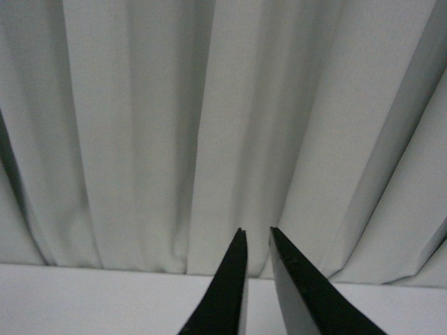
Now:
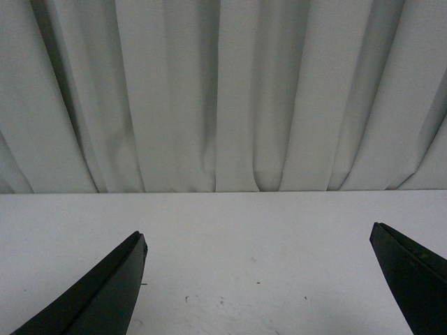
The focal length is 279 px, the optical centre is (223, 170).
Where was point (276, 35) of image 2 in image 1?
[272, 125]
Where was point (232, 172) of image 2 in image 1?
[207, 259]
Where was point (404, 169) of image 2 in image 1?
[404, 268]
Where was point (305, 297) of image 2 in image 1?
out of view
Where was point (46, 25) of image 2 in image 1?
out of view
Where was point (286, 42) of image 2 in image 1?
[283, 133]
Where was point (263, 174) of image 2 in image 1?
hidden
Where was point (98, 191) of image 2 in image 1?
[46, 264]
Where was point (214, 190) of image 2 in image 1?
[184, 272]
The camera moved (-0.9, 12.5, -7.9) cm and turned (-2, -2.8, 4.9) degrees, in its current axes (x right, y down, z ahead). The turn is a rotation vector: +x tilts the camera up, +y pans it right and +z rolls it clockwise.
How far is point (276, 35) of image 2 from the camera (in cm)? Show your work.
Same point in image 1: (272, 125)
Lens distortion: small
Without the rotation = (272, 125) rotated by (2, 2.8, -4.9) degrees = (282, 110)
Parallax in y = 110 - 35 = 75 px
Pixels from centre = 110 - 170 = -60 px
Depth = (focal length * move down - pixels from centre * move ahead) / parallax = (279 * 12.5 - (-60) * (-7.9)) / 75 = (3487.5 - 474) / 75 = 3013.5 / 75 = 40.2 cm
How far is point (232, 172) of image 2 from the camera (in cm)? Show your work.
Same point in image 1: (207, 259)
Lens distortion: small
Without the rotation = (207, 259) rotated by (2, 2.8, -4.9) degrees = (228, 249)
Parallax in y = 249 - 172 = 77 px
Pixels from centre = 249 - 170 = 79 px
Depth = (focal length * move down - pixels from centre * move ahead) / parallax = (279 * 12.5 - 79 * (-7.9)) / 77 = (3487.5 - (-624.1)) / 77 = 4111.6 / 77 = 53.4 cm
